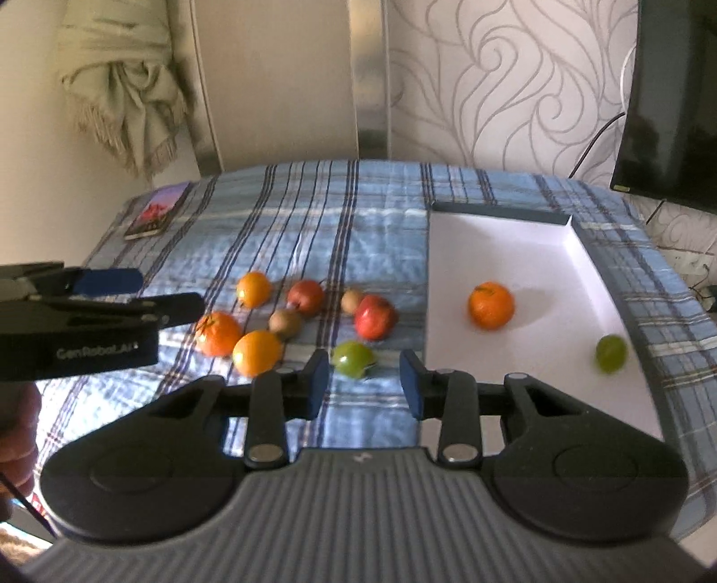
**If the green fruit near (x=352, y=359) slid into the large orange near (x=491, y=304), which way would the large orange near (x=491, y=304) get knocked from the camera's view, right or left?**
right

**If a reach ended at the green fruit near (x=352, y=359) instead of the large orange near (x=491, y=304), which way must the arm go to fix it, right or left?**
right

